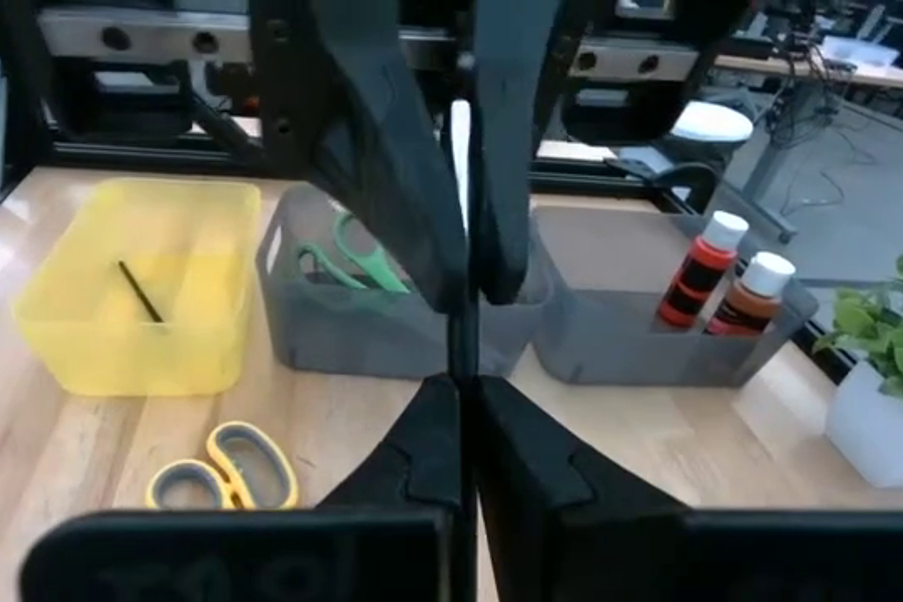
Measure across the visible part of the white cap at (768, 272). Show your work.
Real size ≈ 3.1 cm
Edge pixels: (754, 293), (779, 256)
Apparent size = √((779 - 754)² + (293 - 256)²) = 45 px
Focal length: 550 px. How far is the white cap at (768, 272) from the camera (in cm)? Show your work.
Depth = focal length · real size / apparent size = 550 · 3.1 / 45 = 37.9 cm
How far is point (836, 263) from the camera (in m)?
2.40
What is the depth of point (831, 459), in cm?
37.9
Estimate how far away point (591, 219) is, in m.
0.46
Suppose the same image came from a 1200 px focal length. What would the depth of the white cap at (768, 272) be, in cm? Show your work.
Depth = focal length · real size / apparent size = 1200 · 3.1 / 45 = 82.7 cm
